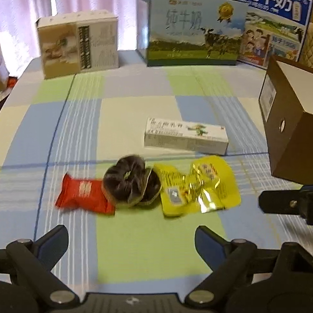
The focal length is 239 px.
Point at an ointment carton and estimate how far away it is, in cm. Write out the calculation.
Pixel: (186, 136)
Edge pixels: (144, 131), (228, 141)
Size in pixels = sqrt((228 - 144)^2 + (141 - 131)^2) = 85 px
Physical size: about 12.6 cm
Depth = focal length * physical size / size in pixels = 239 * 12.6 / 85 = 35.4 cm
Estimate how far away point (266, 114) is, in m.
0.396
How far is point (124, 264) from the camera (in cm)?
23.5
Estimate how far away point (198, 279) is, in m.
0.221
